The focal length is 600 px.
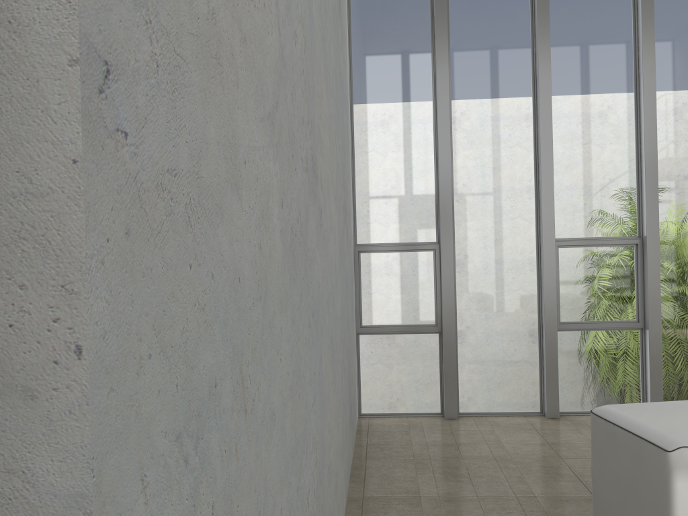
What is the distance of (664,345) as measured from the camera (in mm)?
5441

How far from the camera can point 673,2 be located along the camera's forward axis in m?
5.41

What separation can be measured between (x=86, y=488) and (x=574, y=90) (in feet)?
18.8

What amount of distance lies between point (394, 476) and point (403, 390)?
154cm

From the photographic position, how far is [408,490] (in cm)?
386

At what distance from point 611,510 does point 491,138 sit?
3505mm

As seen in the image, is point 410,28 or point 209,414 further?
point 410,28

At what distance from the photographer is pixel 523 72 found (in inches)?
217

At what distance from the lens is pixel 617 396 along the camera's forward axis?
5.47 meters

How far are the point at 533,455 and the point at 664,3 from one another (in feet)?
13.7

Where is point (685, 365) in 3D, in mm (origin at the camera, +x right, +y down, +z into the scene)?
(3114, 983, 5430)

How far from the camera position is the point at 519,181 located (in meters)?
5.51

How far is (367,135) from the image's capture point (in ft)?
18.4

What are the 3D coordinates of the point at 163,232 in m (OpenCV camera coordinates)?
(-0.22, -0.03, 0.72)

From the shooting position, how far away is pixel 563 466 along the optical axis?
4200 mm

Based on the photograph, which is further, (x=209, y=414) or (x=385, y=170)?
(x=385, y=170)

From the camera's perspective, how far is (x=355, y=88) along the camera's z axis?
5597mm

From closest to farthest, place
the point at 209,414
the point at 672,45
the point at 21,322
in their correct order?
the point at 21,322 → the point at 209,414 → the point at 672,45

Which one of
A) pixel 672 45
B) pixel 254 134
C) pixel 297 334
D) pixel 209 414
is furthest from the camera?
pixel 672 45

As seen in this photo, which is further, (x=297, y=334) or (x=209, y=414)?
(x=297, y=334)

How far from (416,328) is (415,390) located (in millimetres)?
579

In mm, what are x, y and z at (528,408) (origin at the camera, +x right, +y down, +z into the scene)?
(1710, 1398, 5524)

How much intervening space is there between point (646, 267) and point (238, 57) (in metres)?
5.16
